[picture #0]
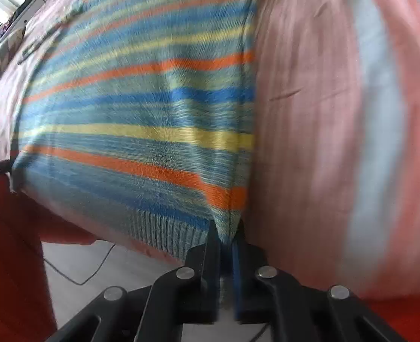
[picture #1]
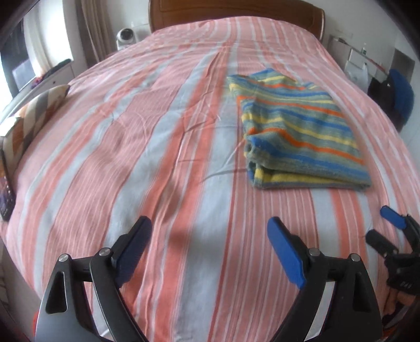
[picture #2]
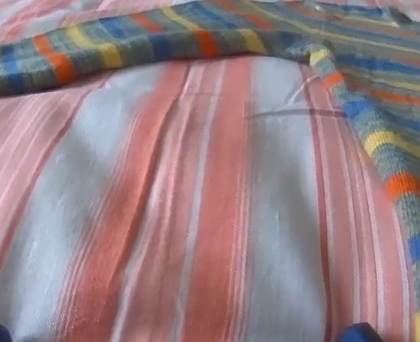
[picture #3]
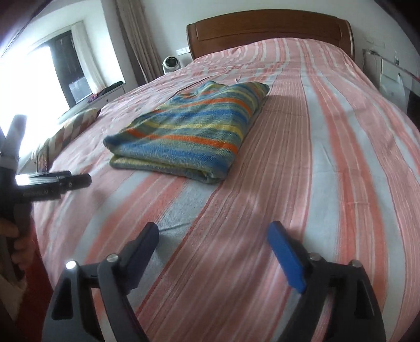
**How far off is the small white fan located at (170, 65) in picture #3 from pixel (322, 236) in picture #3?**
228.5 centimetres.

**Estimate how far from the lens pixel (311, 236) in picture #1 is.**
11.7 centimetres.

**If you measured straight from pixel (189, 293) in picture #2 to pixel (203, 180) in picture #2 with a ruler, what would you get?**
5.0 centimetres.

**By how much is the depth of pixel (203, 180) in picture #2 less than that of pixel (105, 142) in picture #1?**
4.3 centimetres.

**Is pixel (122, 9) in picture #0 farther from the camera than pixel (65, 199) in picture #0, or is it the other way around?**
Pixel (122, 9) in picture #0.

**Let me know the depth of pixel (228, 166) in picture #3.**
13.8 centimetres.

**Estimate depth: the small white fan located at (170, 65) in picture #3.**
167.5 centimetres.

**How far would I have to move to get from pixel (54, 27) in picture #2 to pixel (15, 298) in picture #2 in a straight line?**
27.0 centimetres.

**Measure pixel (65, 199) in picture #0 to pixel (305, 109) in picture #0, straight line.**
21.9 centimetres.

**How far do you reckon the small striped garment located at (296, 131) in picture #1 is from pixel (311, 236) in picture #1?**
12.2 centimetres.

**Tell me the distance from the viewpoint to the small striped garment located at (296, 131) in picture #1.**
17.1 centimetres.

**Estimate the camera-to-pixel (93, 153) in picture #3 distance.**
26.2 centimetres.

